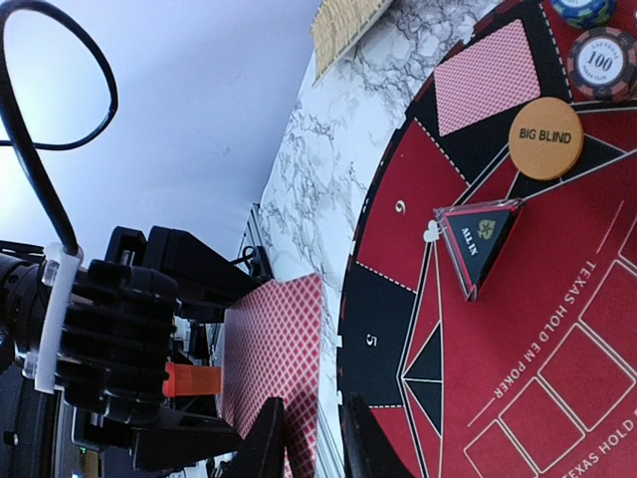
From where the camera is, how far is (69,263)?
2.88 inches

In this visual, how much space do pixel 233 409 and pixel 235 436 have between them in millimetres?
15

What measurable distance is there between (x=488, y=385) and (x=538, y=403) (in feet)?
0.120

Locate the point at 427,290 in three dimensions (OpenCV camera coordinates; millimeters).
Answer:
(84, 39, 234)

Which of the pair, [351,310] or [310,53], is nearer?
[351,310]

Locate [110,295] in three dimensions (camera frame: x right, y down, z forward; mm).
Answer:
(-42, 12, 63)

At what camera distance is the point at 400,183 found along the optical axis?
278 mm

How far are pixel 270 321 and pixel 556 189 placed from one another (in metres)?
0.160

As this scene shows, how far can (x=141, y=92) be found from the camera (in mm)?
491

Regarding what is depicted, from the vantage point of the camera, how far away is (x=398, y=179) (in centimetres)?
28.0

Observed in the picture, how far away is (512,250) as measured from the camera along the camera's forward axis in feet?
0.573

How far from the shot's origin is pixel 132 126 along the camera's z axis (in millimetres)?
523

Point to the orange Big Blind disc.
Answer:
(544,137)

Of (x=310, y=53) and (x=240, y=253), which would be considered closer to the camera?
(x=310, y=53)

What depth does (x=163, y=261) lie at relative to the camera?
0.461 feet

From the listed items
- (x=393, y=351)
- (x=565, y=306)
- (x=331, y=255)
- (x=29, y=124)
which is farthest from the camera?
(x=29, y=124)

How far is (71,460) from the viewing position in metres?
3.238

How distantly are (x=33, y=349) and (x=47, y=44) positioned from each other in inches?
21.04
